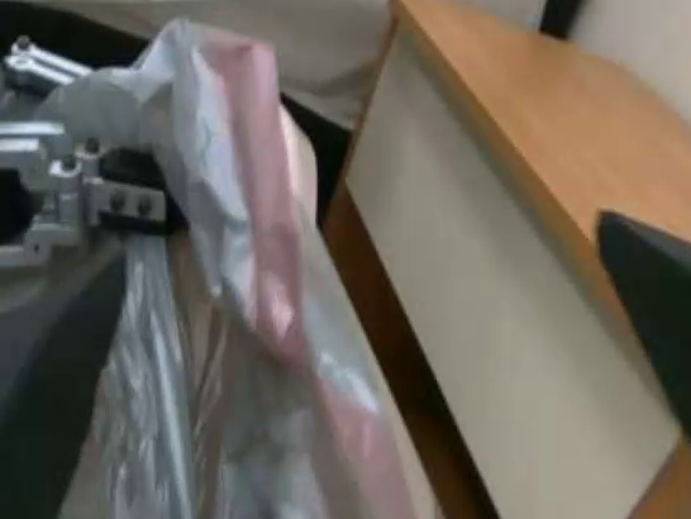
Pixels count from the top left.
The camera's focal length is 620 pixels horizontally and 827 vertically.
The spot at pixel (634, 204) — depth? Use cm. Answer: About 43.0cm
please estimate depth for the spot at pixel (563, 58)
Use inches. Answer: About 24.8in
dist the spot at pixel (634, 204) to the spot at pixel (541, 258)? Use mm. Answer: About 77mm
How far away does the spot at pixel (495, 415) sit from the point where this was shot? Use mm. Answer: About 450mm
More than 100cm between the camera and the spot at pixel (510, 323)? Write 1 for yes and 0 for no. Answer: 0
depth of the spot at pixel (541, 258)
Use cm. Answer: About 41.3cm
